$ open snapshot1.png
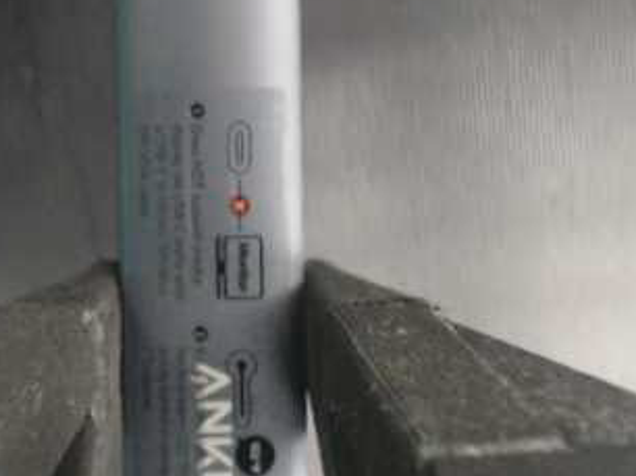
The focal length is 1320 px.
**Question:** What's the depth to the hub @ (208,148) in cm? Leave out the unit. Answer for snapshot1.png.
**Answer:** 14.9

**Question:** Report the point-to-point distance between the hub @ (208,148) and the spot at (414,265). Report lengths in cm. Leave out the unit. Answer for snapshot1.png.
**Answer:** 9.2

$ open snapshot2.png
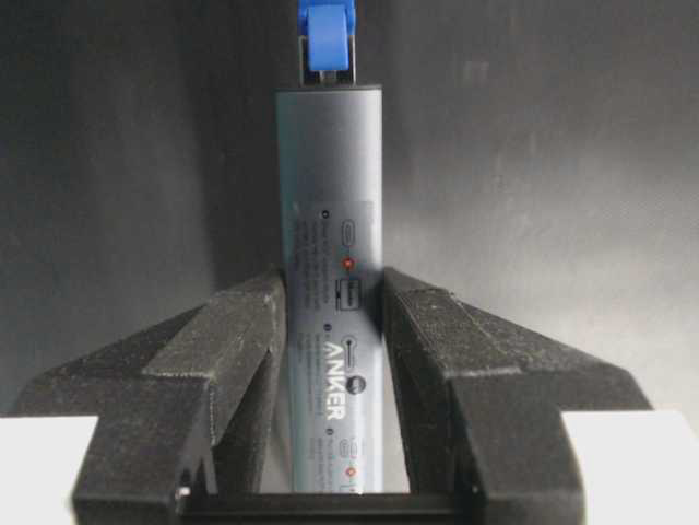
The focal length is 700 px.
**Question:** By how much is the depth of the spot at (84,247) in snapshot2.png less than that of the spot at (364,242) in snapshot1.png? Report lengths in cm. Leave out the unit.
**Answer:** 5.8

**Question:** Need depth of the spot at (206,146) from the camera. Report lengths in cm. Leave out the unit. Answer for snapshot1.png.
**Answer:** 14.9

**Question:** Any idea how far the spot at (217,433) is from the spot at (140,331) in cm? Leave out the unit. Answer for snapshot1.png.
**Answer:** 1.5

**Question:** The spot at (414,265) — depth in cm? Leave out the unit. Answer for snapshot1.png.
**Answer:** 23.4

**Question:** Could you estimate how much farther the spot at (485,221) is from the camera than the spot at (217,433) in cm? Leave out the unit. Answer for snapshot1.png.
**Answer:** 8.3

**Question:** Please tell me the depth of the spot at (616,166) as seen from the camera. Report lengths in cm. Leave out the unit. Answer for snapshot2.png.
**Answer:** 17.4

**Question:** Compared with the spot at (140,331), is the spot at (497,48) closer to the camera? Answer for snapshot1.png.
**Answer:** no

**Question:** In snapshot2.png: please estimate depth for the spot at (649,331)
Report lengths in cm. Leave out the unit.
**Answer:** 18.3

